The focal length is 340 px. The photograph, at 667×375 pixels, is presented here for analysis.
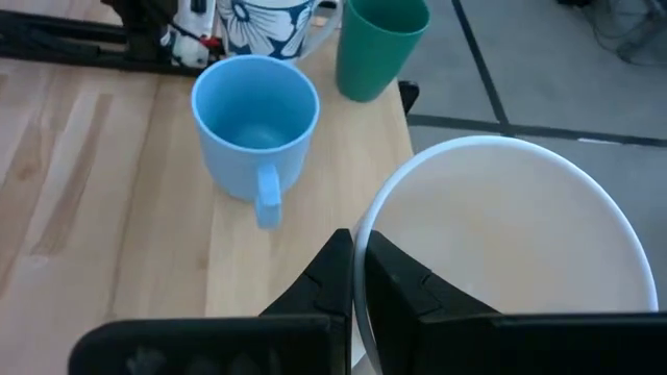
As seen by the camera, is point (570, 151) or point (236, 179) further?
point (570, 151)

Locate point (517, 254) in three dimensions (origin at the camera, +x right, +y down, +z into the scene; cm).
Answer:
(7.8, 2.9, 14.1)

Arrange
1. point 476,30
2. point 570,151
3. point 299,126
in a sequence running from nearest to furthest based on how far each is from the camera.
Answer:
point 299,126 → point 570,151 → point 476,30

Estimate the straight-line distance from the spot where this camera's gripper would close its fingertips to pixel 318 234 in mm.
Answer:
187

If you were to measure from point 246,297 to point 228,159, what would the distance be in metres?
0.108

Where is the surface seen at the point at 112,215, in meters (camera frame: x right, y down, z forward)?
(-0.264, 0.036, 0.403)

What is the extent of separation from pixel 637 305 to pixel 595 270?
0.60 inches

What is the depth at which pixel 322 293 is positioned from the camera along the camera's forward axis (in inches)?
2.59

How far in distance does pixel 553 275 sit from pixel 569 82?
265.0cm

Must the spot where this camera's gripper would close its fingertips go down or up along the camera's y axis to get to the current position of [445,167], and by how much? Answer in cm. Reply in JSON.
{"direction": "up", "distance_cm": 2.5}

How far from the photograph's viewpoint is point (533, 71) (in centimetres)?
217.7

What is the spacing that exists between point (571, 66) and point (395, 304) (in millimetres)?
2899

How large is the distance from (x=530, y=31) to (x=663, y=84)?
105.2 centimetres

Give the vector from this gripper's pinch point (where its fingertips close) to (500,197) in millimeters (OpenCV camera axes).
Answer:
(58, -14, 26)

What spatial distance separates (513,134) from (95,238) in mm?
1972

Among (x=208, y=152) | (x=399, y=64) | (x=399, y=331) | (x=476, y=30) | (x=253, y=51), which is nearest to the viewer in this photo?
(x=399, y=331)

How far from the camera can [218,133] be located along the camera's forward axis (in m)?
0.290

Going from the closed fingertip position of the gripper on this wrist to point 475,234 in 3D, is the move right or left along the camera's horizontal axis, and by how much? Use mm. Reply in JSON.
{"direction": "right", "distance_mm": 52}

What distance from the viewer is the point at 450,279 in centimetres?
15.1

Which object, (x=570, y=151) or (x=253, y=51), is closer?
(x=253, y=51)

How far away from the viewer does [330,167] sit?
0.328m

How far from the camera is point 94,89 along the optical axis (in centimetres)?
47.7

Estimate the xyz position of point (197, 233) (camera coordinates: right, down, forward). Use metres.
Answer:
(-0.165, 0.060, 0.416)

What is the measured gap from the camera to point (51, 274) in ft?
1.185

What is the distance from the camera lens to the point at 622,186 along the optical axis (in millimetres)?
1860

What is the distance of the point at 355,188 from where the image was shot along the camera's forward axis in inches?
12.72
